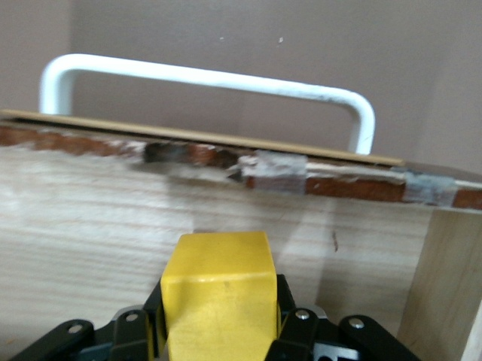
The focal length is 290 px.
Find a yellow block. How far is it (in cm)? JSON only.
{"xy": [218, 281], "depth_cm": 12.4}
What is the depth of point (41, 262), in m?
0.19
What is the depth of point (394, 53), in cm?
27.4
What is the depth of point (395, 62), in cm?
27.6
